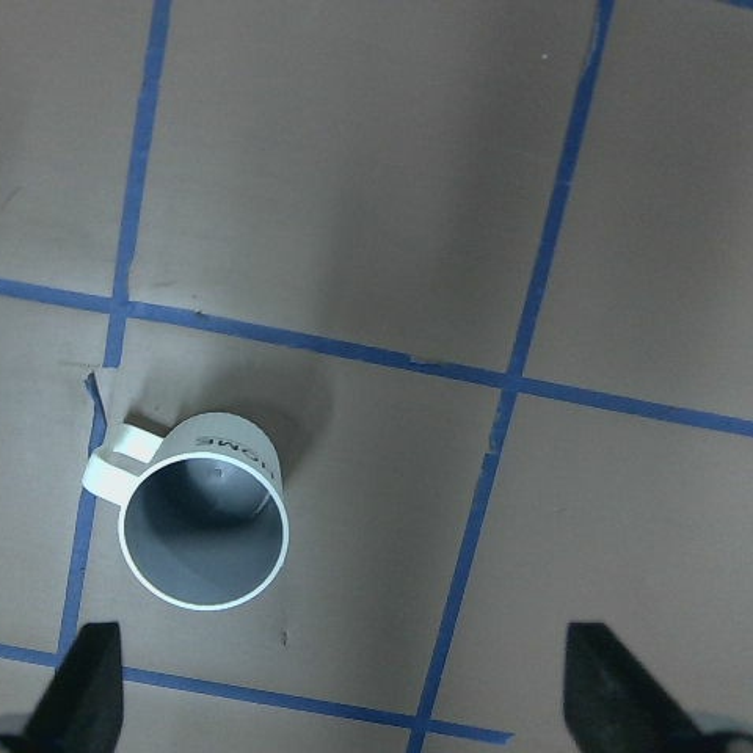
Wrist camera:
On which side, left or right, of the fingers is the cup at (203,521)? Confirmed: left.
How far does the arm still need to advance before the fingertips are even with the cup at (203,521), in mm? Estimated 285 mm.
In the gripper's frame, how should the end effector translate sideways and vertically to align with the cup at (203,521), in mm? Go 63 mm left and 63 mm down.
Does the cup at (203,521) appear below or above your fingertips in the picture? In the picture, the cup at (203,521) is above the fingertips.
